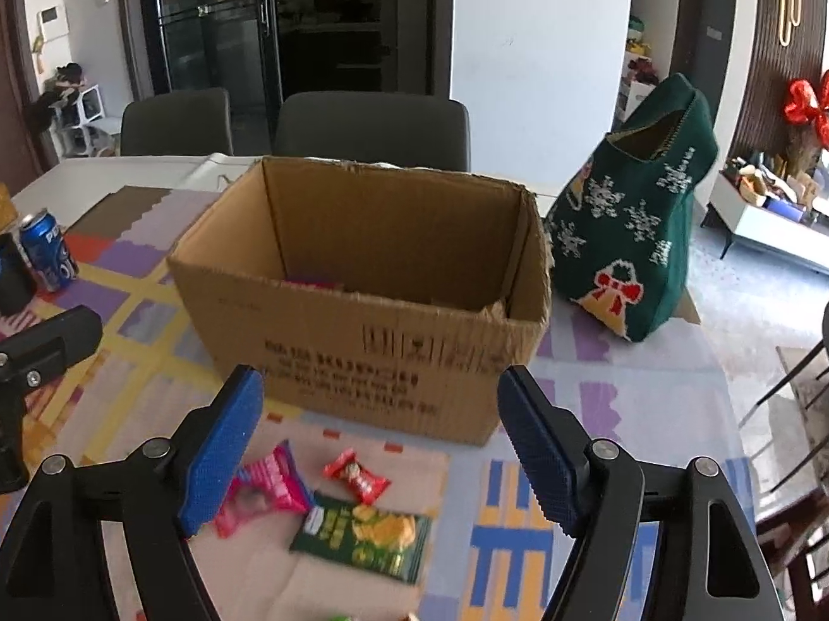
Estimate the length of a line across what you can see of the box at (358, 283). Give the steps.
Physical size ≈ 19.9 cm
Opposite edges: (335, 415), (380, 167)
Size in pixels = √((380 - 335)² + (415 - 167)²) = 252 px
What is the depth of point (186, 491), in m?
0.06
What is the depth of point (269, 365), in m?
0.26
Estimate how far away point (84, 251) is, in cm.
48.4
